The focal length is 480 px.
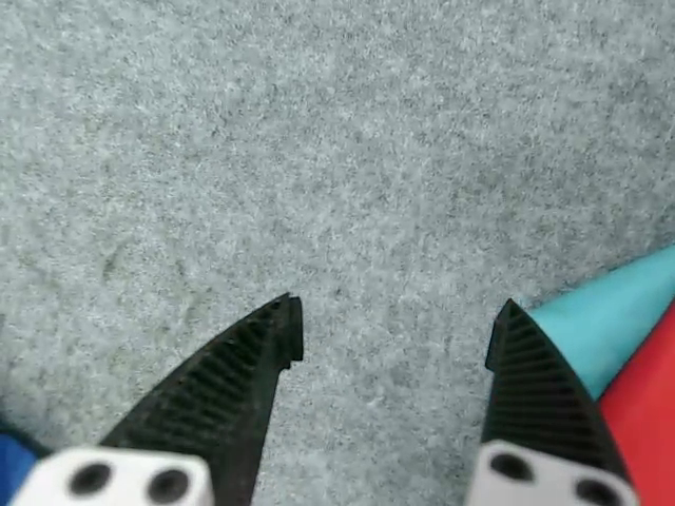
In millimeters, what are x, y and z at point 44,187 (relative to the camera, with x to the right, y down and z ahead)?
(-117, -24, 196)

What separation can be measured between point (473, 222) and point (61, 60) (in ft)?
0.572

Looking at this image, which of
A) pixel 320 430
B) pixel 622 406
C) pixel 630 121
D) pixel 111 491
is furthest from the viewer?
pixel 320 430

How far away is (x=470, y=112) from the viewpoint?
0.188 m

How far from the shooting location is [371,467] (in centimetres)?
21.8

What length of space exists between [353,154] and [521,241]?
78mm

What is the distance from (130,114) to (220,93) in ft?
0.122

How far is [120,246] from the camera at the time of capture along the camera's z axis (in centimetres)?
20.0

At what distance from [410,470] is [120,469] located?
0.174 m

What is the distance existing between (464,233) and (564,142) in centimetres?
5.2

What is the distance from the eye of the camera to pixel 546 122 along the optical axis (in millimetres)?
188

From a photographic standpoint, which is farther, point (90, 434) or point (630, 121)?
point (90, 434)

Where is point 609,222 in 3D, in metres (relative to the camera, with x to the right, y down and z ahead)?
(0.113, -0.009, 0.195)

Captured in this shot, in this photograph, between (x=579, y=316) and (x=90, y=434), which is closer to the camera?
(x=579, y=316)

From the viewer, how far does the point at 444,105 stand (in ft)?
0.616

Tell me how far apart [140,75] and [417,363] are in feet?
0.535

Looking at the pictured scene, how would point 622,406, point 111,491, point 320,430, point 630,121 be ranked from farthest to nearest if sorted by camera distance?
point 320,430 > point 630,121 > point 622,406 > point 111,491

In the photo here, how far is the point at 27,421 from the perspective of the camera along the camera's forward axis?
21.6cm

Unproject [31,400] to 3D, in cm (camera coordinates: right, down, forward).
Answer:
(-13.4, 6.9, 21.4)

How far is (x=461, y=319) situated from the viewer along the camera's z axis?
0.204m

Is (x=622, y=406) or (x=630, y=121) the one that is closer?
(x=622, y=406)

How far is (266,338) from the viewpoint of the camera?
0.114 meters

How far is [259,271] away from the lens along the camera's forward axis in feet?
0.661
